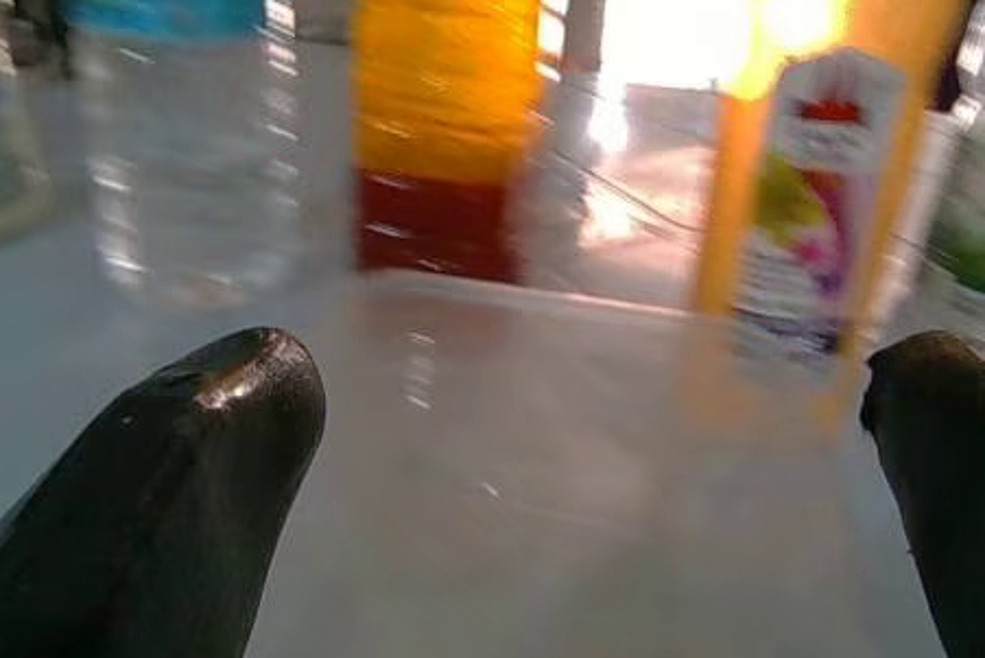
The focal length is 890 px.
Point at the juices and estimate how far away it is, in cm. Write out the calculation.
Location: (448, 40)
Endpoints: (352, 41), (538, 41)
Apparent size = 538 − 352 = 186 px
Real size ≈ 5.9 cm
Depth = focal length × real size / apparent size = 890 × 5.9 / 186 = 28.2 cm
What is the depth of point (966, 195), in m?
0.263
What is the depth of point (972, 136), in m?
0.263
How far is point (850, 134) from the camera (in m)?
0.224
